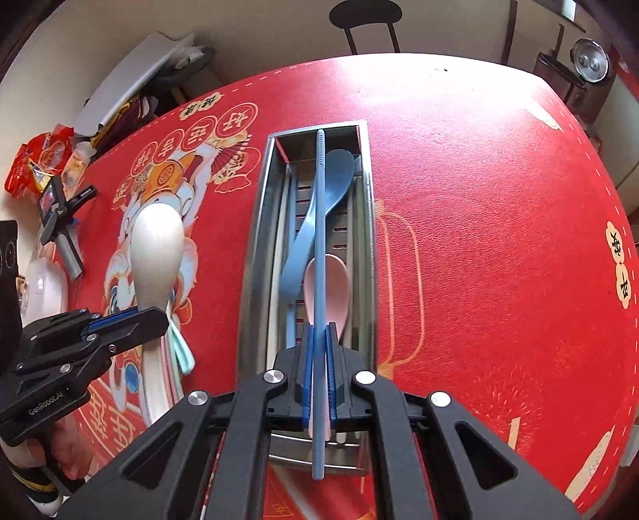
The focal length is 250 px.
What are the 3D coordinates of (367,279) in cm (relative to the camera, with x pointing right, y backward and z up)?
(3.3, -16.1, -0.9)

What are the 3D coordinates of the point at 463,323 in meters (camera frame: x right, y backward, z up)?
(0.117, -0.170, -0.046)

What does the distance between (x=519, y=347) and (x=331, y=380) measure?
7.17 inches

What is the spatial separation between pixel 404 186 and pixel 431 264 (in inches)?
3.16

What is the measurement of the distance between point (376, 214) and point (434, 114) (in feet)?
0.553

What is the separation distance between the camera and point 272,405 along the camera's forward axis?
0.230 ft

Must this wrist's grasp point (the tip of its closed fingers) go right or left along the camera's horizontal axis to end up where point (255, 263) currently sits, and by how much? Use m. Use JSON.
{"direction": "left", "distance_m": 0.048}

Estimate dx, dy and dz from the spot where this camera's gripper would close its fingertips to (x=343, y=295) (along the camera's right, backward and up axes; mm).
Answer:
(18, -54, 14)

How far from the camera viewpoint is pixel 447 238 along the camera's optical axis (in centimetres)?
19.2

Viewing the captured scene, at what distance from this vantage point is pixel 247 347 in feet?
0.537

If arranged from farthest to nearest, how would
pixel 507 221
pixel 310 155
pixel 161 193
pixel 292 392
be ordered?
pixel 161 193
pixel 310 155
pixel 507 221
pixel 292 392

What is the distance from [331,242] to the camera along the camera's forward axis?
214mm

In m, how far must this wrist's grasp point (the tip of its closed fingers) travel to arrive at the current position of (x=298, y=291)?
0.065

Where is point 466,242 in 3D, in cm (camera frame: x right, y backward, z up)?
(13.0, -18.7, 2.1)

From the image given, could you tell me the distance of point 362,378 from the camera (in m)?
0.080

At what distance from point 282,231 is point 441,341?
6.55 inches

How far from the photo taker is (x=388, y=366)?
0.174 meters

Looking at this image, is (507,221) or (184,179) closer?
(507,221)

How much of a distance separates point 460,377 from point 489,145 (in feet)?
0.819

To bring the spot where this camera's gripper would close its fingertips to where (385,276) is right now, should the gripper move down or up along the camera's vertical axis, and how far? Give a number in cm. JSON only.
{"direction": "up", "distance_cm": 2.8}

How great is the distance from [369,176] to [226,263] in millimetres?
158

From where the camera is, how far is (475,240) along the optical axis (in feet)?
0.608

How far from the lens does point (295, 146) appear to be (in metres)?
0.228

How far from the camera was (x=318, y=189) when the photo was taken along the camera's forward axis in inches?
5.72

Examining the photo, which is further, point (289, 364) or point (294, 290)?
point (294, 290)

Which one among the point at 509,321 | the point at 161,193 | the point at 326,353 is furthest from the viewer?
the point at 161,193
